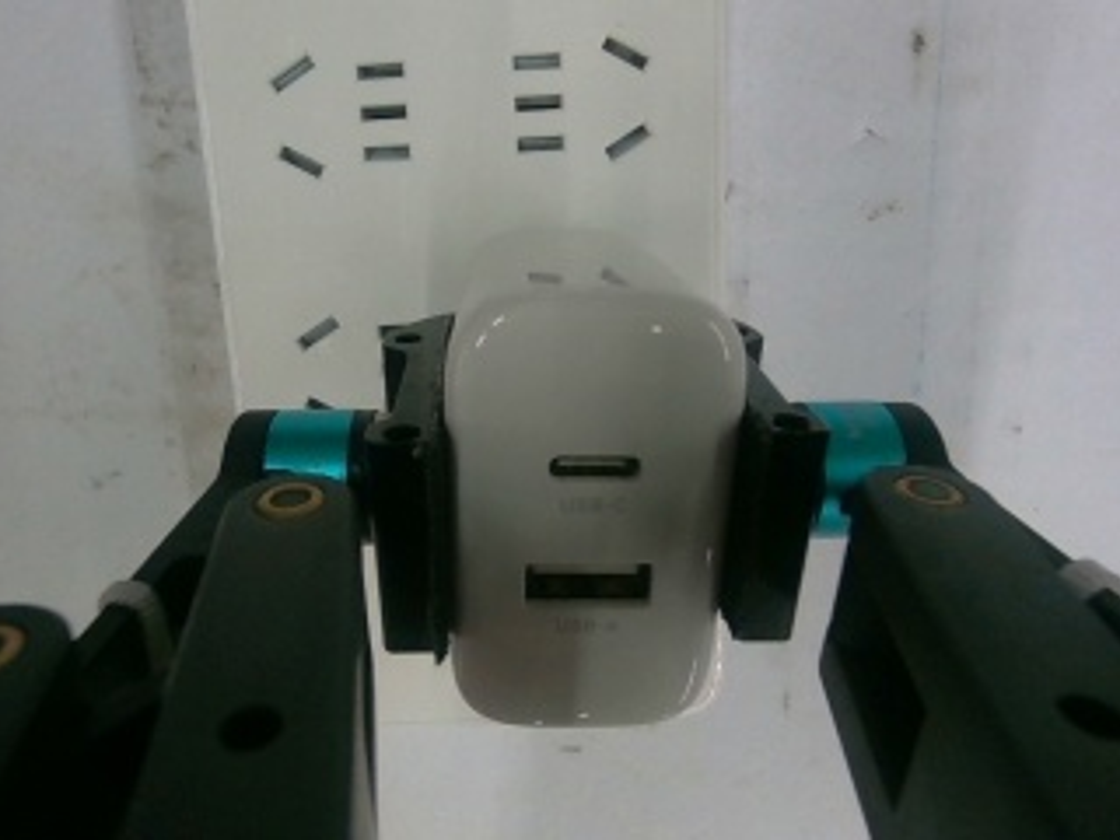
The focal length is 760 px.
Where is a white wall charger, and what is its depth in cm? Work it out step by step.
Pixel: (593, 404)
Edge pixels: (456, 477), (729, 477)
Apparent size = 729 - 456 = 273 px
Actual size: about 3.3 cm
Depth = focal length * actual size / apparent size = 760 * 3.3 / 273 = 9.2 cm
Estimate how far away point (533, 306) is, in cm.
8.5
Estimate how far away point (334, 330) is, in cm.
12.9
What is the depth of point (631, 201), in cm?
12.4
